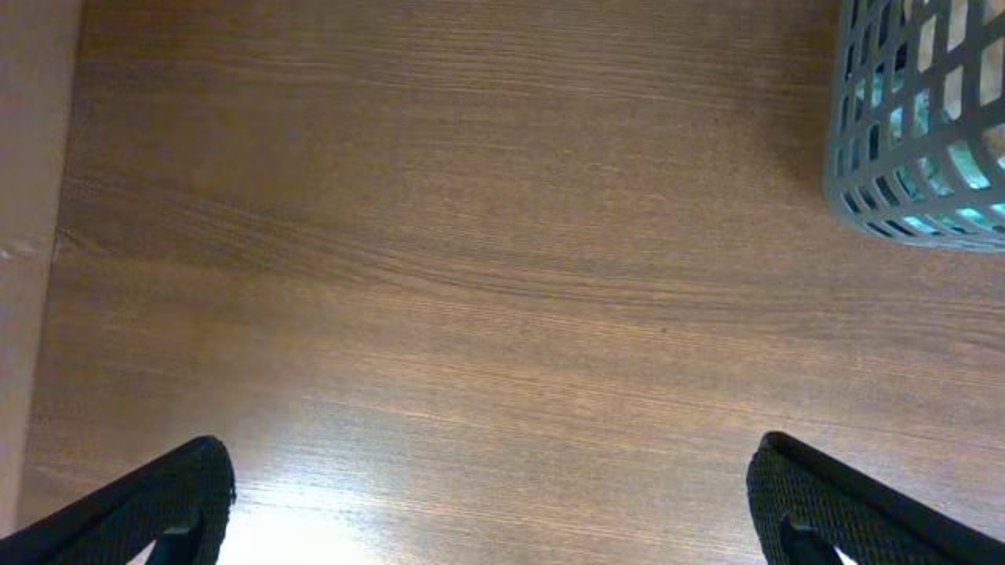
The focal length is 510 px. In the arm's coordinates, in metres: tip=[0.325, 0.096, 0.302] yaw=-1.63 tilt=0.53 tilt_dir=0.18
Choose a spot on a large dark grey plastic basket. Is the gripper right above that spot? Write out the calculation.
Large dark grey plastic basket: at (927, 142)
Spot straight below the gripper: (556, 349)
Error right in the picture ~ 0.177 m
Error up in the picture ~ 0.111 m
Picture right, in the arm's axes = (cos(yaw), sin(yaw)) = (cos(-1.63), sin(-1.63)) = (-0.059, -0.998)
Picture up, in the arm's axes = (-sin(yaw), cos(yaw)) = (0.998, -0.059)
Move = error right * picture right + error up * picture up = 0.177 * (-0.059, -0.998) + 0.111 * (0.998, -0.059) = (0.100, -0.183) m
Goal = tip + move = (0.325, 0.096) + (0.100, -0.183) = (0.425, -0.087) m
Length of the move = sqrt(0.100**2 + (-0.183)**2) = 0.209 m
Lined up (within 0.02 m)? 0.209 >= 0.02, so no
